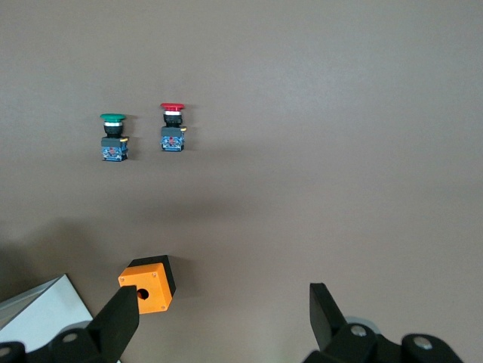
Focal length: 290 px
How far away is the red button at (173,128) from the hand's fingertips (mm)? 362 mm
How far away is the box at (147,284) from the hand's fingertips (mm)? 391 mm
How far away is the green button at (113,137) from the hand's fingertips (mm)? 408 mm
